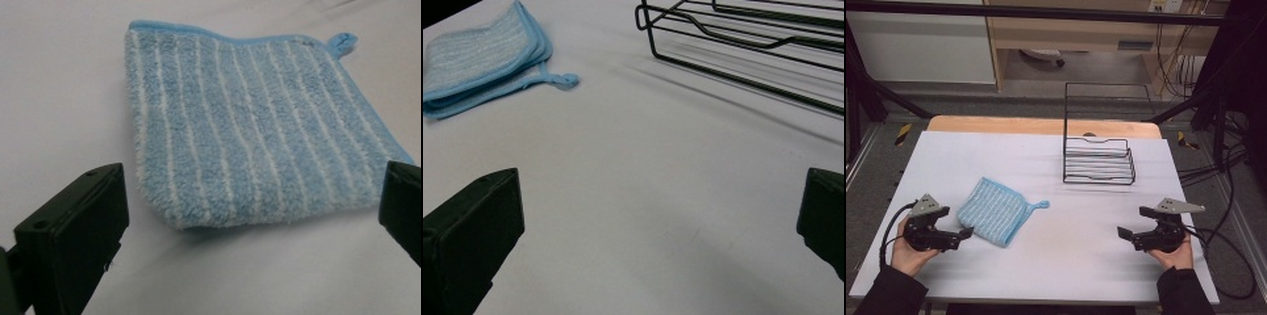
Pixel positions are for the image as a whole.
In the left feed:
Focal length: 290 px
Please work out how wide the blue striped cloth at (254, 125) is. Round it.
=> The blue striped cloth at (254, 125) has a width of 6 in.
